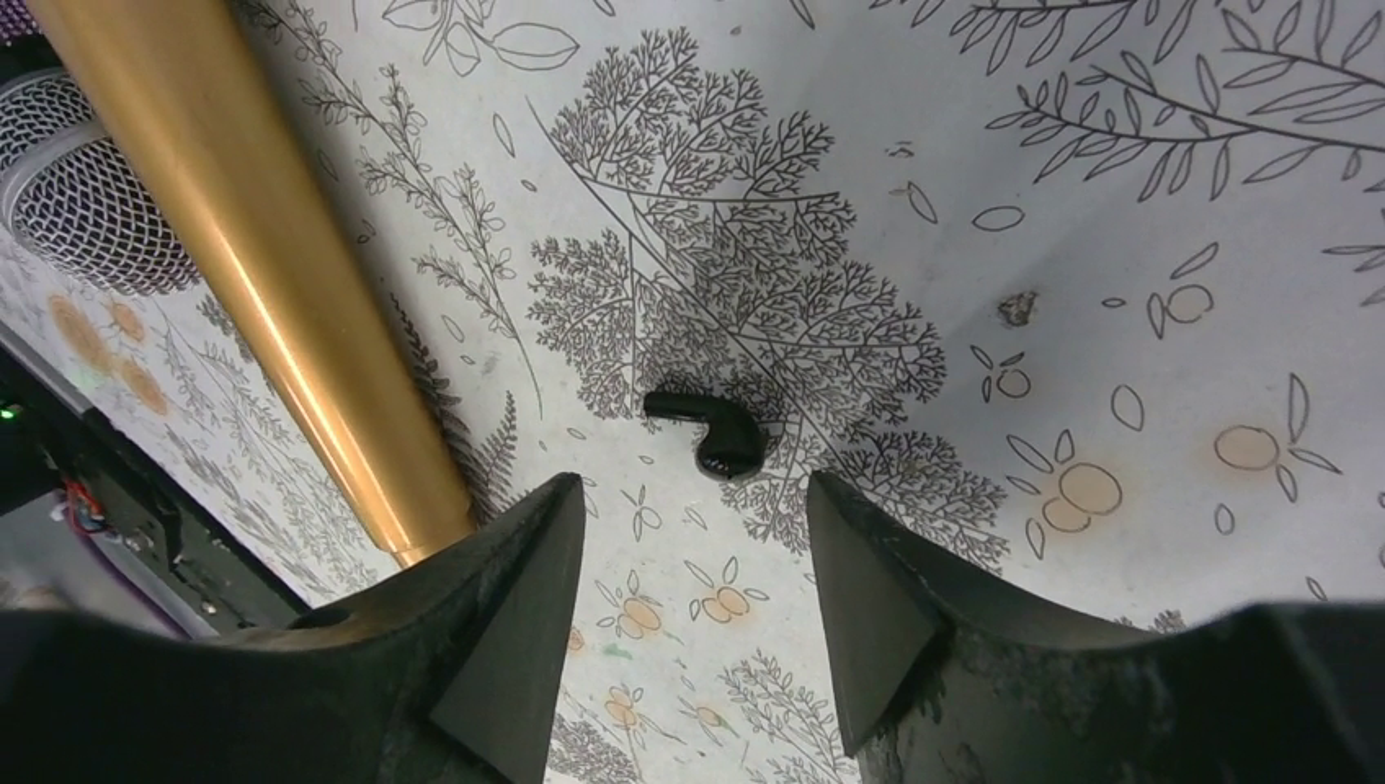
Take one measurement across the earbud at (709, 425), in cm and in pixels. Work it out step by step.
Physical size ≈ 2.4 cm
Opposite edges: (678, 393), (755, 471)
Size in pixels = √((755 - 678)² + (471 - 393)²) = 110 px
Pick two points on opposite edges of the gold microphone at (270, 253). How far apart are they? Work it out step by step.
Physical size ≈ 3.3 cm
Opposite edges: (214, 290), (331, 214)
Size in pixels = √((331 - 214)² + (290 - 214)²) = 140 px
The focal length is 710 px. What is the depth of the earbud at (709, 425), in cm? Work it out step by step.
Depth = focal length · physical size / size in pixels = 710 · 2.4 / 110 = 15.5 cm
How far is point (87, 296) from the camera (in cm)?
29.2
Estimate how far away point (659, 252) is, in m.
0.145
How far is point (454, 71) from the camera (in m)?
0.147
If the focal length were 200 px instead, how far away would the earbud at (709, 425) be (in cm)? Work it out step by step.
Depth = focal length · physical size / size in pixels = 200 · 2.4 / 110 = 4.4 cm
